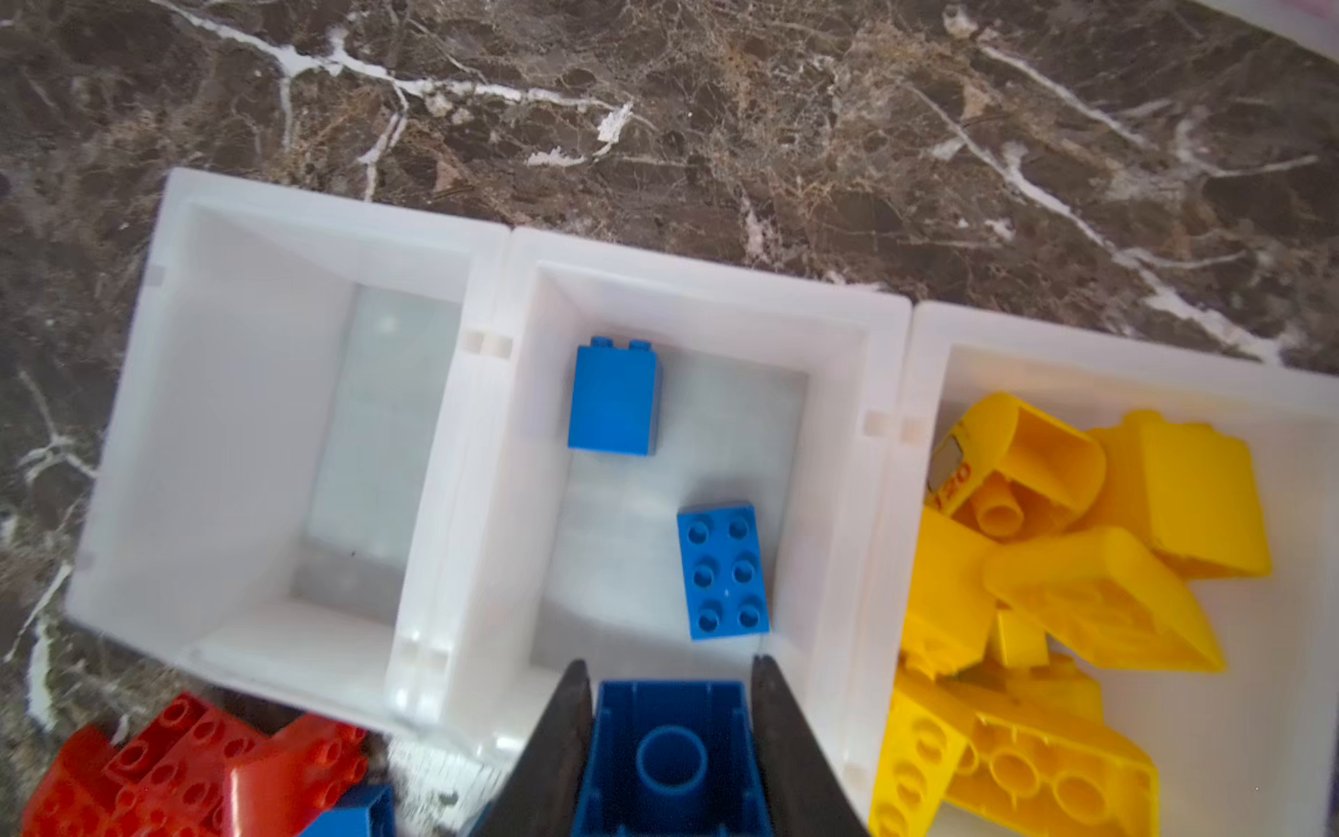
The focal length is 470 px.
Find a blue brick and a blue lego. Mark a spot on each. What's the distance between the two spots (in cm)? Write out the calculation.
Blue brick: pixel (718, 530), depth ≈ 19.1 cm
Blue lego: pixel (616, 390), depth ≈ 18.2 cm
Difference across the image ≈ 6.6 cm
Depth difference = 19.1 - 18.2 = 0.9 cm
Total distance = √(difference across the image² + depth difference²) = √(6.6² + 0.9²) = 6.7 cm
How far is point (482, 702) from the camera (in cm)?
16.1
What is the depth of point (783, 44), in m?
0.223
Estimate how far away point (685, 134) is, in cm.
22.4
